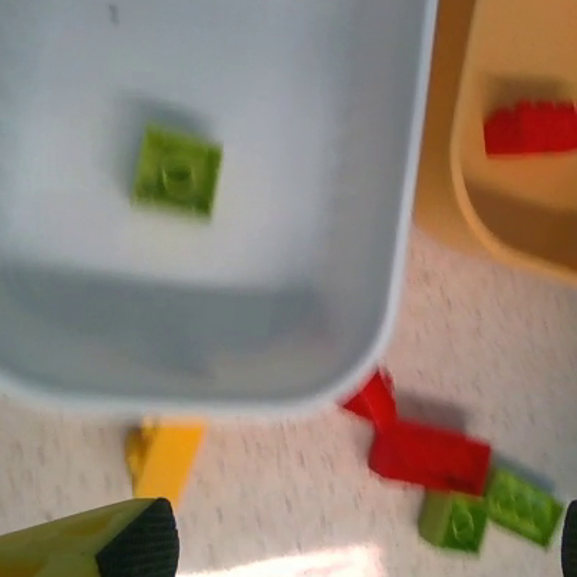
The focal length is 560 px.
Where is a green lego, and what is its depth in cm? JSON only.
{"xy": [178, 165], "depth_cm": 22.7}
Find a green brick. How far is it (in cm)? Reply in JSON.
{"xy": [520, 507], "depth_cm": 34.4}
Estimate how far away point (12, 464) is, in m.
0.229
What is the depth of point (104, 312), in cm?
23.7
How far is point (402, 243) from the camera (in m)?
0.228
